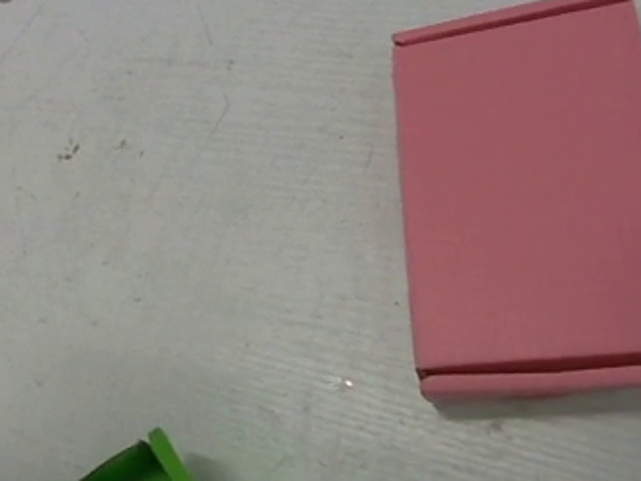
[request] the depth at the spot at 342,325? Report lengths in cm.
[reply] Approximately 26.6 centimetres.
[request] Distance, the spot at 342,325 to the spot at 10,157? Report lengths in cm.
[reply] Approximately 17.6 centimetres.
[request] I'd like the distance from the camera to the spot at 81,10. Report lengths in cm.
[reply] Approximately 35.8 centimetres.
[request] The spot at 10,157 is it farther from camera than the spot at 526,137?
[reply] Yes.
